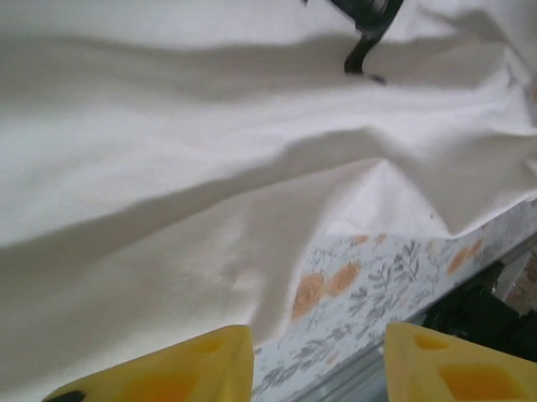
<question>How far forward, along the gripper's axis, is the white cloth at (170, 131) from the tips of the jaws, in metres? Return JSON.</question>
<answer>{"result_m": 0.065}</answer>
<question>The white cloth at (170, 131) is to the right of the end effector, true? Return JSON.</question>
<answer>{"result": false}</answer>
<question>On the wrist camera, does the arm need to shift up or down to be pointed dead at the white cloth at (170, 131)? Return JSON.</question>
<answer>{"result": "up"}</answer>
